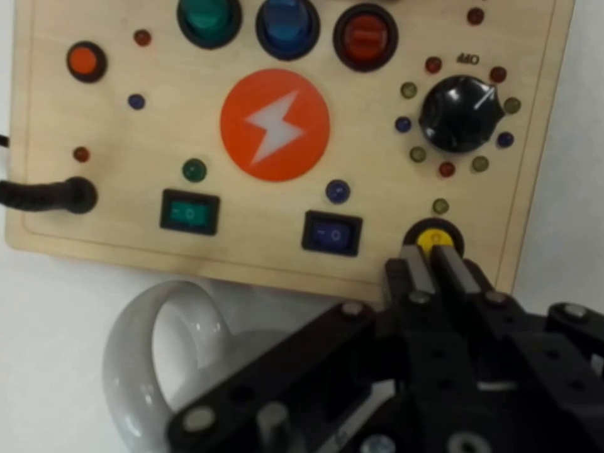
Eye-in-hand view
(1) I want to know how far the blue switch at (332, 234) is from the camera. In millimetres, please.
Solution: Approximately 171 millimetres.
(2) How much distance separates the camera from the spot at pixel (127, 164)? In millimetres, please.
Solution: Approximately 177 millimetres.
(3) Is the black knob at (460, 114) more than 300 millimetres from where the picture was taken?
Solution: No.
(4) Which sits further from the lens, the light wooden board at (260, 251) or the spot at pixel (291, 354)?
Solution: The light wooden board at (260, 251).
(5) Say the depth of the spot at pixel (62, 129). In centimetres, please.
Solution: Approximately 17.8 centimetres.
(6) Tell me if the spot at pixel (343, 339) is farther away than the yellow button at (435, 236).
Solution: No.
